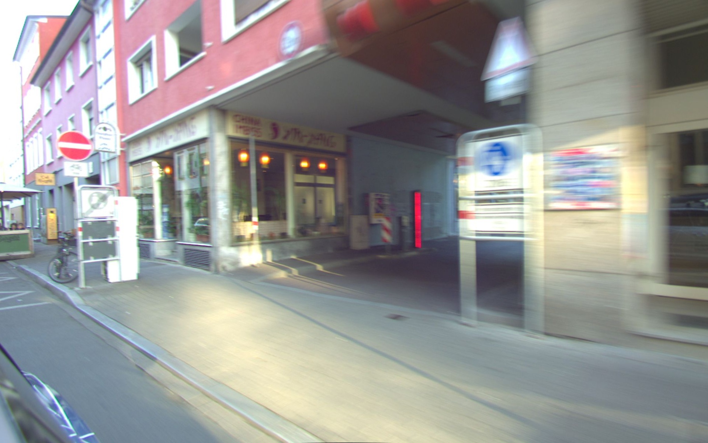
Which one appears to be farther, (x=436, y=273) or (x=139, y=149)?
(x=139, y=149)

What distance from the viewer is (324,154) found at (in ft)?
37.0

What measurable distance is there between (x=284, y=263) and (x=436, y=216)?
28.8 ft

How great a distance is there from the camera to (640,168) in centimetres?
337

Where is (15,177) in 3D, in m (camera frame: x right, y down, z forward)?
(-31.00, -3.85, 34.26)

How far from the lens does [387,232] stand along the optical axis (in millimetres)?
10993

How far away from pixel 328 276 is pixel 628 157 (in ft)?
19.6

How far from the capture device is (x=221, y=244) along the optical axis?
8690 mm

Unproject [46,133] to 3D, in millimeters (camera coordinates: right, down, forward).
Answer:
(-18936, -5301, 23037)

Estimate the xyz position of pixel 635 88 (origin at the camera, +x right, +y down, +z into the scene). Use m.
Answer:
(2.60, -1.16, 3.34)

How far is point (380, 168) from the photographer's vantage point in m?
13.3

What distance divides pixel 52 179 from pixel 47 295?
1710 cm

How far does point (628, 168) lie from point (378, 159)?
33.1 feet

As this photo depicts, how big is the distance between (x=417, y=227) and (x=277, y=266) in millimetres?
7670

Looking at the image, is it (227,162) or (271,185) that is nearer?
(227,162)

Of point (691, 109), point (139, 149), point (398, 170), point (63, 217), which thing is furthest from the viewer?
point (63, 217)

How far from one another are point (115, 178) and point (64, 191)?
30.2 ft

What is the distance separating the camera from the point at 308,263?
9574mm

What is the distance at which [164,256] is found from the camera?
37.3 feet

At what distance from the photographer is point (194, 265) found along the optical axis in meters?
9.39

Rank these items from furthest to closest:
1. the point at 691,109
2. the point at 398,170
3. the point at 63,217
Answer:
the point at 63,217
the point at 398,170
the point at 691,109

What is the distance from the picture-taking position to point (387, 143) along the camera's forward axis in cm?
1353

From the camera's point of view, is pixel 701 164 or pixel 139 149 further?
pixel 139 149
